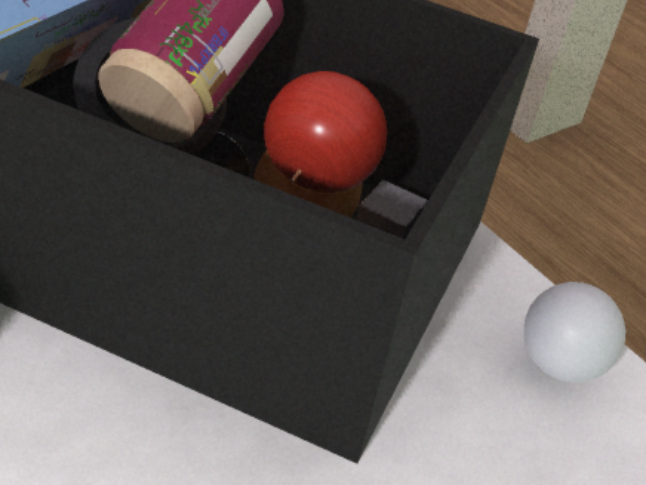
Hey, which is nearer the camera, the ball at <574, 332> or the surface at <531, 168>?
ball at <574, 332>
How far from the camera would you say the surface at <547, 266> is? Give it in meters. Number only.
1.98
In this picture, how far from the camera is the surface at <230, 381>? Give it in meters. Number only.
0.59
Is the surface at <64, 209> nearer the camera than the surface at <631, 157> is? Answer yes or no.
yes
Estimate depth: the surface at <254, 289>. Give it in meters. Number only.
0.54
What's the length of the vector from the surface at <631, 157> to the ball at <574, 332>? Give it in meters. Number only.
1.83
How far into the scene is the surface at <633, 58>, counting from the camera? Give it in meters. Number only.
2.71
